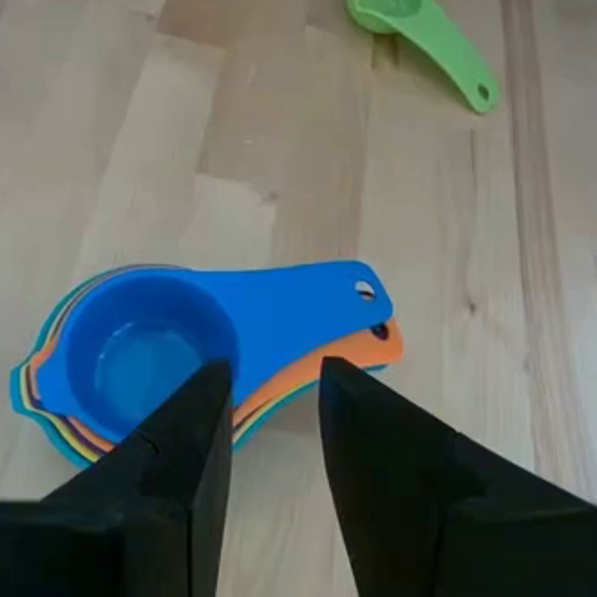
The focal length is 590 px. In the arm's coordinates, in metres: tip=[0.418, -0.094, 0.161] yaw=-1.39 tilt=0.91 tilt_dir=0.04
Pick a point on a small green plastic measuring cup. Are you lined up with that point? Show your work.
Small green plastic measuring cup: pixel (391, 6)
Spot straight below the gripper: (177, 521)
Offset right in the image ≈ 0.125 m
Offset up in the image ≈ 0.316 m
Image right, in the arm's axes = (cos(yaw), sin(yaw)) = (cos(-1.39), sin(-1.39)) = (0.180, -0.984)
Image up, in the arm's axes = (-sin(yaw), cos(yaw)) = (0.984, 0.180)
Move = offset right · image right + offset up · image up = 0.125 · (0.180, -0.984) + 0.316 · (0.984, 0.180) = (0.333, -0.066) m
Goal = tip + move = (0.418, -0.094) + (0.333, -0.066) = (0.751, -0.160) m
Distance to move = √(0.333² + (-0.066)²) = 0.339 m
Lined up (within 0.02 m)? 0.339 ≥ 0.02, so no
